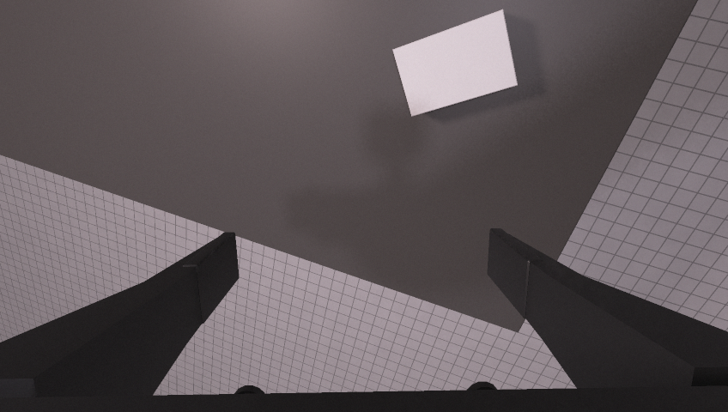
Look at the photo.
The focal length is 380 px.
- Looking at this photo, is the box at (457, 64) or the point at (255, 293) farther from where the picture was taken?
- The point at (255, 293)
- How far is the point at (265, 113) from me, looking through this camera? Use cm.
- About 48.7 centimeters
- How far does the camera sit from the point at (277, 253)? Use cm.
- About 143.2 centimeters
